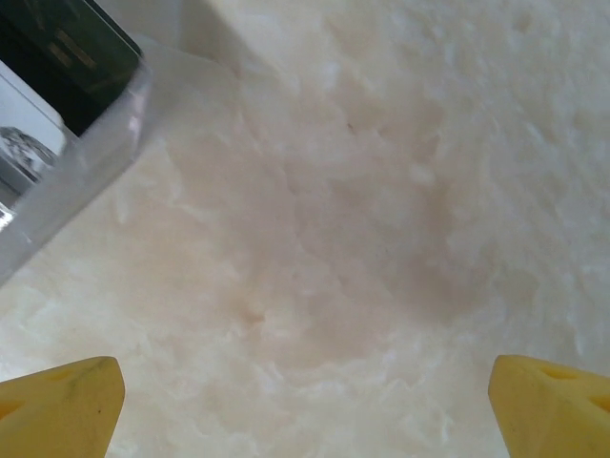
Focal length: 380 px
From this vantage point, how far off is the spot at pixel x=158, y=315? (Unit: cm) Use a full sentence.
The spot at pixel x=158, y=315 appears at a camera distance of 18.7 centimeters.

What is the distance between the camera and the spot at pixel x=62, y=272? (Unit: cm) Use a full sentence.
The distance from the camera to the spot at pixel x=62, y=272 is 17.4 centimeters.

Is it the tray @ x=99, y=147 or the spot at pixel x=154, y=134 that's closer to the camera? Use a full sentence.
Between the spot at pixel x=154, y=134 and the tray @ x=99, y=147, the nearer to the camera turns out to be the tray @ x=99, y=147.

